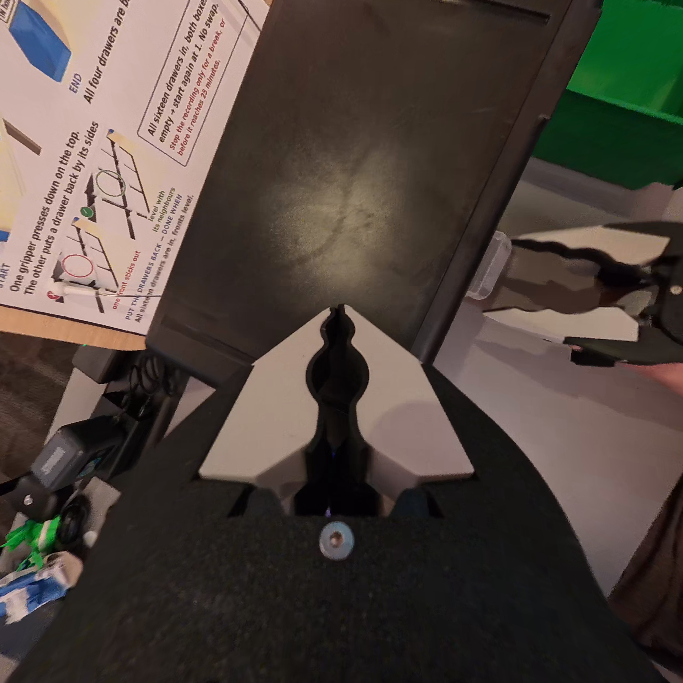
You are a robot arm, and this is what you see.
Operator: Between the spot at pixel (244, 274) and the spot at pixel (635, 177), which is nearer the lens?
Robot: the spot at pixel (244, 274)
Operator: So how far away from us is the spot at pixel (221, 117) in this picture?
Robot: around 231 mm
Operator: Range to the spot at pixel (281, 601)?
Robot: around 43 mm
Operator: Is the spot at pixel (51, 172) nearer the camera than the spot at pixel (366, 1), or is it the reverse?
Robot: the spot at pixel (366, 1)
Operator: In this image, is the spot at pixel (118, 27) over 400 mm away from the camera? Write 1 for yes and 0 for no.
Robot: 0
